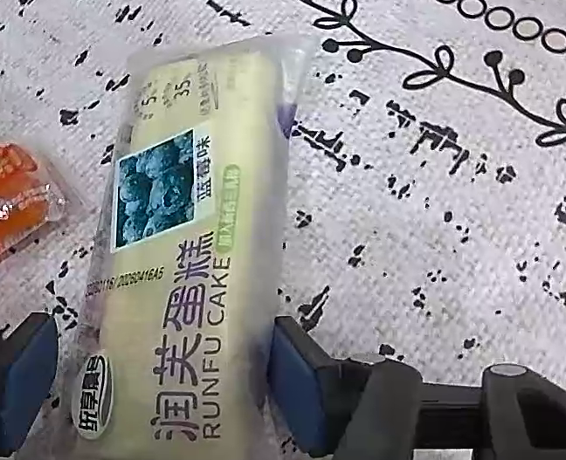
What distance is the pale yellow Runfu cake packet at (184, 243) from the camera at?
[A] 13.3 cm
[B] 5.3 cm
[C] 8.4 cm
A
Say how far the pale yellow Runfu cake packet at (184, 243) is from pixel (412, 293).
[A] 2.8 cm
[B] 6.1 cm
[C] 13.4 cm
B
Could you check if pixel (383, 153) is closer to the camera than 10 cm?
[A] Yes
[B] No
B
